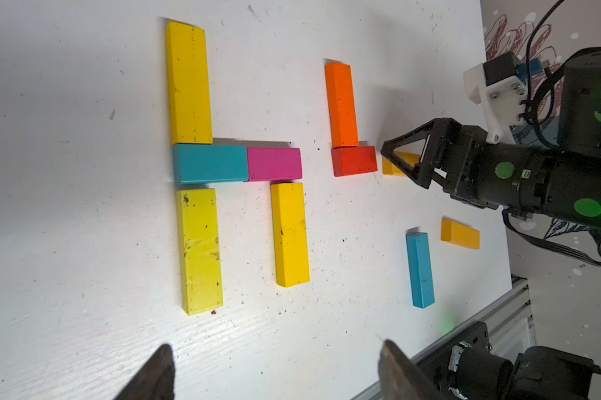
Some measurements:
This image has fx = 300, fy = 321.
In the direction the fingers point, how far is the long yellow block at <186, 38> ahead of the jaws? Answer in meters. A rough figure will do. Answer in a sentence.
Ignoring sideways offset, the long yellow block at <186, 38> is ahead of the fingertips along the gripper's axis by 0.20 meters.
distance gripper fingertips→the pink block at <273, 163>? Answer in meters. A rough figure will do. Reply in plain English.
Straight-line range from the fingertips to the pink block at <273, 163>: 0.19 meters.
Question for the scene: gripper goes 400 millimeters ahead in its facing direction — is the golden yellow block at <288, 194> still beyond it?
No
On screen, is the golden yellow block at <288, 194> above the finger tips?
Yes.
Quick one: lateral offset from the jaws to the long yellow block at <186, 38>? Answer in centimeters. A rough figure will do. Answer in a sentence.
Relative to the jaws, the side-to-side position of the long yellow block at <186, 38> is 7 centimeters to the left.
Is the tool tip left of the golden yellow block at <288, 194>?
Yes
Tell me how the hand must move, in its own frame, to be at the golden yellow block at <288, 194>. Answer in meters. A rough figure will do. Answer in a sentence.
Measured from the fingertips in the gripper frame, the golden yellow block at <288, 194> lies 0.01 meters to the right, 0.04 meters down and 0.18 meters forward.
